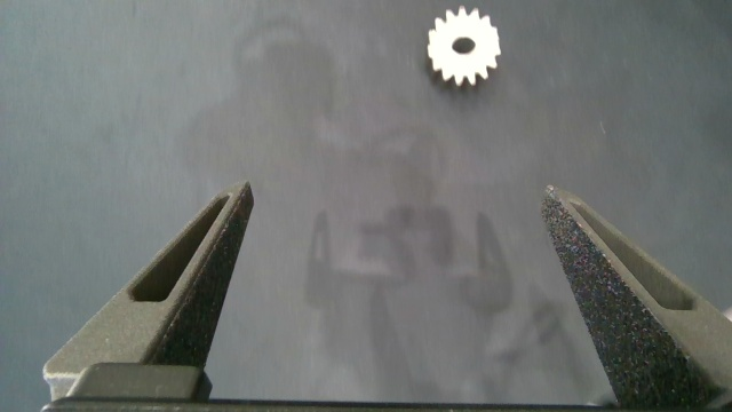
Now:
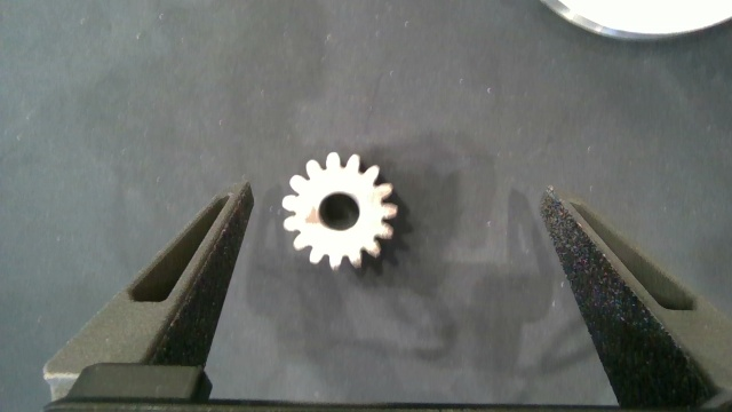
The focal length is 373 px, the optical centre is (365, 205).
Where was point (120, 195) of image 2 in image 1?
[313, 43]
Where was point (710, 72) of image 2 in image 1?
out of view
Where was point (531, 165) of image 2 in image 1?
[586, 46]
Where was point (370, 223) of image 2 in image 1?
[482, 55]
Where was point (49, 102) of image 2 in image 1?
out of view
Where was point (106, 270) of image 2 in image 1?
[296, 91]
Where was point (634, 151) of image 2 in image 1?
[660, 42]
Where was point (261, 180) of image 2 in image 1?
[405, 40]
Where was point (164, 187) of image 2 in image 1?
[342, 40]
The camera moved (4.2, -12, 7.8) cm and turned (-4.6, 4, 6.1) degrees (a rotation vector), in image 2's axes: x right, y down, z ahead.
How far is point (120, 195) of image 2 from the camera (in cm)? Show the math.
Same point in image 1: (313, 43)
Lens distortion: small
Corrected for the turn = (313, 43) rotated by (4.6, -4, -6.1) degrees = (264, 12)
Disparity in y = 12 - 195 = -183 px
Pixels from centre = 12 - 205 = -193 px
Depth = (focal length · move down - pixels from centre · move ahead) / disparity = (373 · (-12) - (-193) · 7.8) / (-183) = (-4476 - (-1505.4)) / (-183) = -2970.6 / (-183) = 16.2 cm
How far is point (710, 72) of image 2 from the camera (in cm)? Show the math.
Same point in image 1: out of view, so can't triangulate
Depth by eye ≈ 16.0 cm
